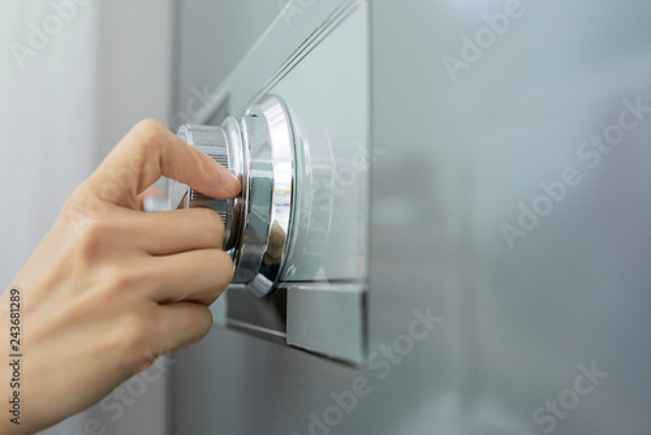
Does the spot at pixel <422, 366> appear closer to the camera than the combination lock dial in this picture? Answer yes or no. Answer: Yes.
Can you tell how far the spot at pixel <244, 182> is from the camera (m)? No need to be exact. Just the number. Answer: 0.29
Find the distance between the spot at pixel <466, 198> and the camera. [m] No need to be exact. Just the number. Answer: 0.23
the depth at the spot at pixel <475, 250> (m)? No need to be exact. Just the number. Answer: 0.22
